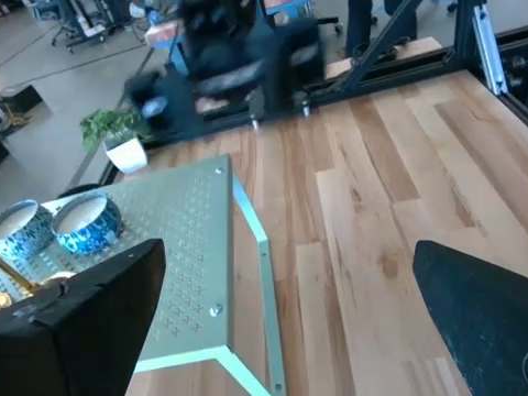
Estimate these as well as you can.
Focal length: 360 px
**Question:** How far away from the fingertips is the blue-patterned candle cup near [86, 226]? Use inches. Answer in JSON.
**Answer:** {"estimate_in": 10.9}

